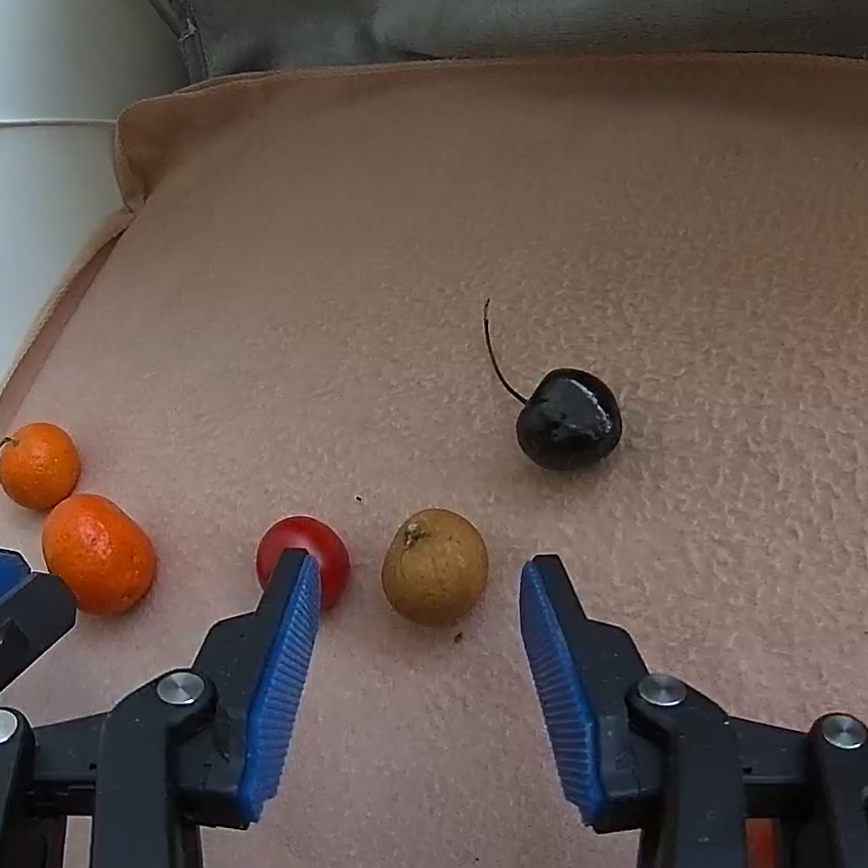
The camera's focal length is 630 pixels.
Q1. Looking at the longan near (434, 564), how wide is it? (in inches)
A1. Something like 0.9in.

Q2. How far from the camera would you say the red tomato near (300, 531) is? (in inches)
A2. Roughly 6.3in.

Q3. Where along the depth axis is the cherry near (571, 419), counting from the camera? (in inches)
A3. About 5.6in.

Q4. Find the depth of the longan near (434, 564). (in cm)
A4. 13.7cm, roughly.

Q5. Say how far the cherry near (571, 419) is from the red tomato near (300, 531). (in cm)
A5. Close to 7.4cm.

